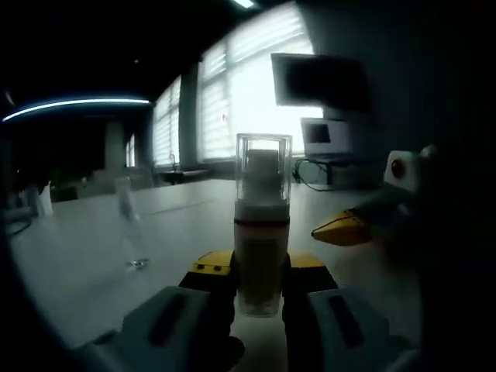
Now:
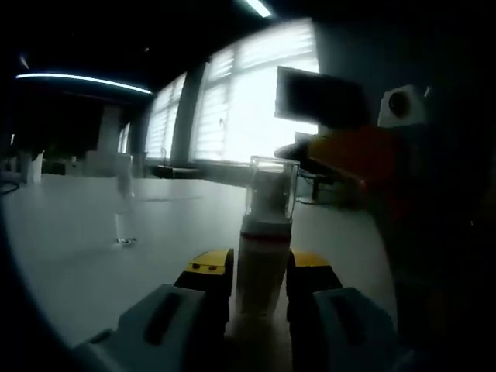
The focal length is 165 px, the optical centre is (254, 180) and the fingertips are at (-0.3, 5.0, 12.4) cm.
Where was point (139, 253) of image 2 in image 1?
[152, 273]
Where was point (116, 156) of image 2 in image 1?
[115, 179]
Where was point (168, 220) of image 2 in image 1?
[181, 232]
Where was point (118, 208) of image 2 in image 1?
[125, 232]
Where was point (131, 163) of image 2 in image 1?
[130, 184]
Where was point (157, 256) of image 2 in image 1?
[171, 275]
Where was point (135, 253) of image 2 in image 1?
[148, 273]
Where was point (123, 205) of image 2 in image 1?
[130, 229]
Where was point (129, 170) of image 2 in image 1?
[128, 192]
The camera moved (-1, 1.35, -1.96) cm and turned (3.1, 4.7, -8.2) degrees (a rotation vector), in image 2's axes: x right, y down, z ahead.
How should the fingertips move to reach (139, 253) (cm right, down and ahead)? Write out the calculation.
Same point in image 1: (152, 273)
Lens distortion: too large to triangulate
Depth by eye: about 15.6 cm
Right of the camera: about -14.6 cm
Down from the camera: about 9.2 cm
Offset = (right, down, depth) - fingertips = (-14.6, 9.2, 15.6) - (-0.3, 5.0, 12.4) = (-14.3, 4.2, 3.2) cm
Would the fingertips close on that exact spot? no
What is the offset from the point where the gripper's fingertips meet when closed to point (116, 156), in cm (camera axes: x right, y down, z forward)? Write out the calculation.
Same point in image 1: (115, 179)
Lens distortion: too large to triangulate
Depth by eye: about 16.2 cm
Right of the camera: about -18.4 cm
Down from the camera: about -3.3 cm
Offset = (right, down, depth) - fingertips = (-18.4, -3.3, 16.2) - (-0.3, 5.0, 12.4) = (-18.1, -8.3, 3.8) cm
Would the fingertips close on that exact spot? no
